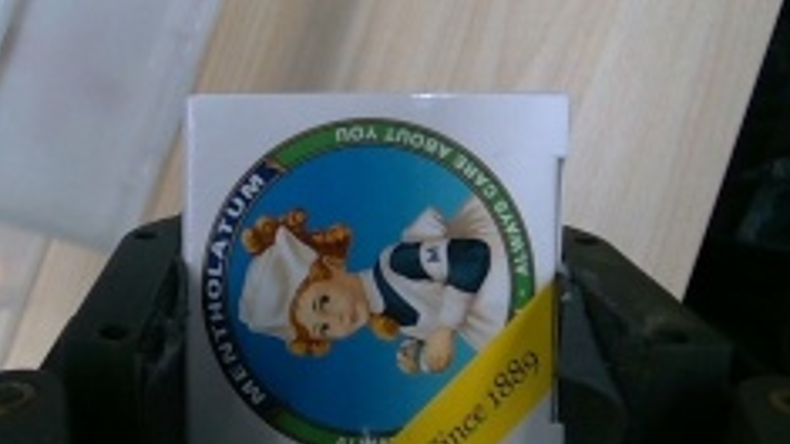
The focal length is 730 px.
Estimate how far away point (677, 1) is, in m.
0.207
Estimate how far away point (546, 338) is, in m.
0.088
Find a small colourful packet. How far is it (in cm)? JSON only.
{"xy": [371, 213], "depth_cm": 8.8}
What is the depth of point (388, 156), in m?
0.087
